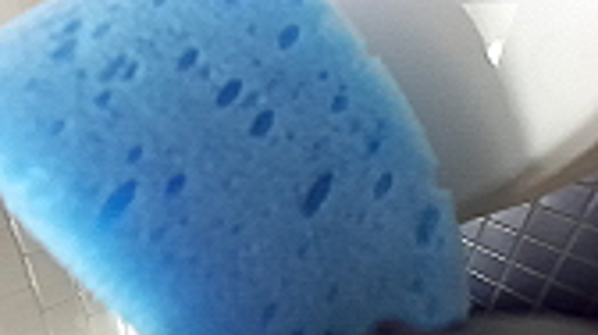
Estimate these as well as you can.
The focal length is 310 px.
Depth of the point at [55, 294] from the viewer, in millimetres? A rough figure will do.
734 mm
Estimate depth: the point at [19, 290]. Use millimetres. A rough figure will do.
675 mm
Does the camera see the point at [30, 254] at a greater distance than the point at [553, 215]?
Yep
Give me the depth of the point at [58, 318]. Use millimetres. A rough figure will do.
757 mm
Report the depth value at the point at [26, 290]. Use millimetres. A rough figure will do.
686 mm
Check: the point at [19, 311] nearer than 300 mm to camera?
Nope
